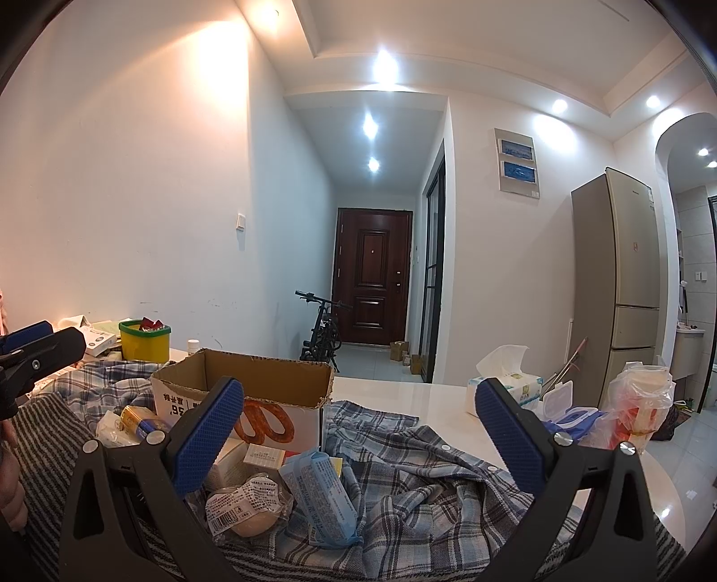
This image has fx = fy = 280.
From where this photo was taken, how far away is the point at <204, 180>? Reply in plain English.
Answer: The picture puts the point at <204, 180> at a depth of 1.05 m.
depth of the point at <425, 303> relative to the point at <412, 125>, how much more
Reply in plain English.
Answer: Along the optical axis, the point at <425, 303> is offset behind the point at <412, 125> by 1.10 m.
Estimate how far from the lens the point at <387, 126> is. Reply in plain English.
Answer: Relative to the camera, the point at <387, 126> sits at a depth of 2.16 m.
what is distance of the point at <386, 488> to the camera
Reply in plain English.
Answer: The point at <386, 488> sits 0.23 m from the camera.
